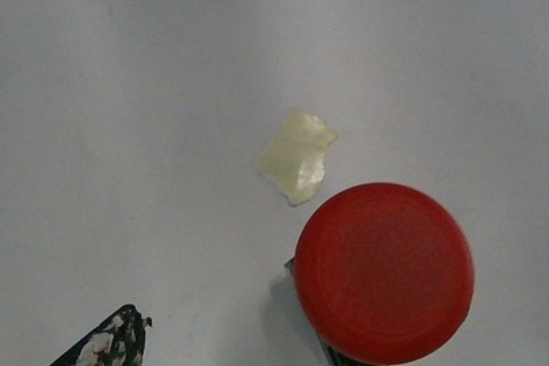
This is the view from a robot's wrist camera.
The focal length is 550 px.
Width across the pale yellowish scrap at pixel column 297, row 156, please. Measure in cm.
2.2 cm.
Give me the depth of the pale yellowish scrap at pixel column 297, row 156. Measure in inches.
7.6 in.
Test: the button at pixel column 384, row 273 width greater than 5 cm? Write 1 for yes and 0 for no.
0
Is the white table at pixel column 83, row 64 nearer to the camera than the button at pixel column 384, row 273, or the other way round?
The button.
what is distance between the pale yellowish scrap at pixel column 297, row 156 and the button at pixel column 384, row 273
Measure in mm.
91 mm.
